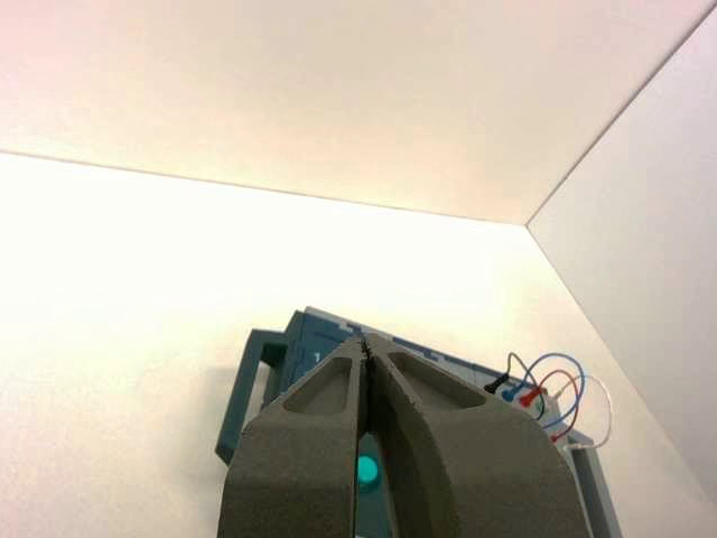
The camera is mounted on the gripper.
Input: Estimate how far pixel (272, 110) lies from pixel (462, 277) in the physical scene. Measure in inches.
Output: 16in
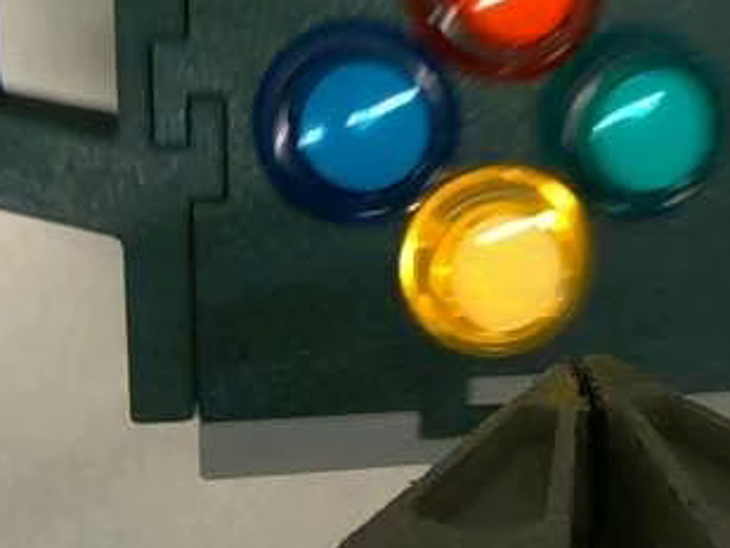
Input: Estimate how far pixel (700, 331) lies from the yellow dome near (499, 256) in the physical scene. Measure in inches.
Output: 2in
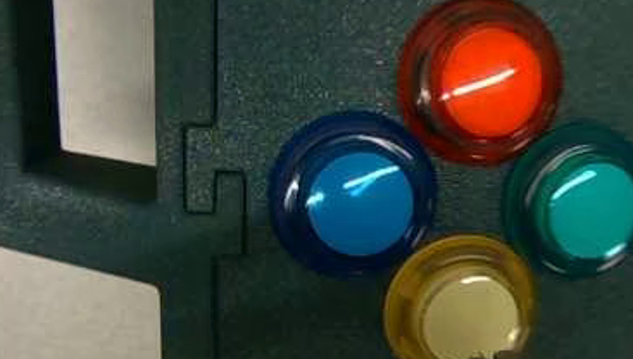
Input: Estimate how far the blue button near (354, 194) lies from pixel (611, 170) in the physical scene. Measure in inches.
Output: 2in
